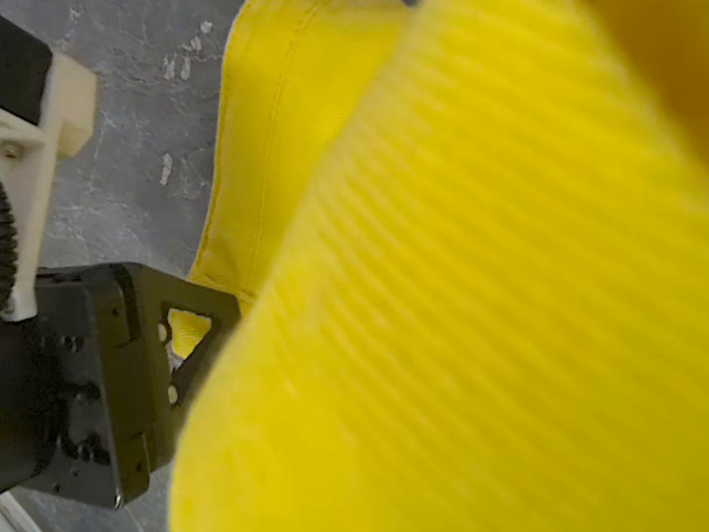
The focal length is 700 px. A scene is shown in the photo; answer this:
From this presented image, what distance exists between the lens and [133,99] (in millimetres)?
327

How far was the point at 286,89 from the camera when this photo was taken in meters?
0.239

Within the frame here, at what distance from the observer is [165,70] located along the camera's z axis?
12.44 inches

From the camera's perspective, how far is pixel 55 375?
0.613 ft

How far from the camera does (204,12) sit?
0.998 feet

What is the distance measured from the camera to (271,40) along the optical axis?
0.242 metres

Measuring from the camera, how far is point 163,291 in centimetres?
20.9

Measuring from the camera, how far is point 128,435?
0.610 ft

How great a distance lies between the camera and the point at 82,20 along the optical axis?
0.336 meters
